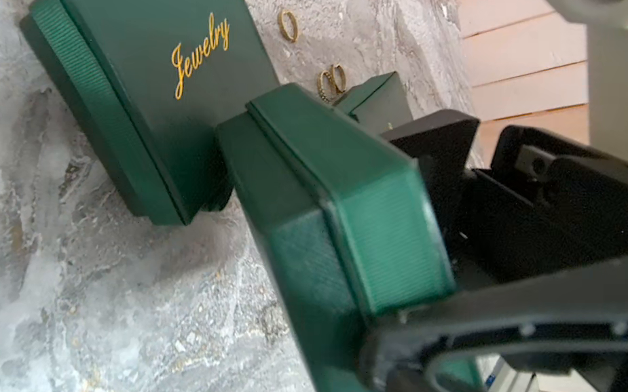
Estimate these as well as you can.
Q: Please report how much more distance separates the camera from pixel (205, 354) than from pixel (150, 156). In mm, please. Tell me briefly.
A: The additional distance from the camera to pixel (205, 354), beyond pixel (150, 156), is 60 mm.
Q: Report the depth value at pixel (237, 95). In mm, please. Tell me briefly.
A: Pixel (237, 95) lies at roughly 178 mm from the camera.
Q: From the camera, how far is pixel (292, 49) (mm)? Tell me briefly.
A: The camera sees pixel (292, 49) at a depth of 286 mm.
Q: Find the distance between pixel (330, 203) and the camera. In mm, please. Tell me briefly.
A: Pixel (330, 203) sits 108 mm from the camera.
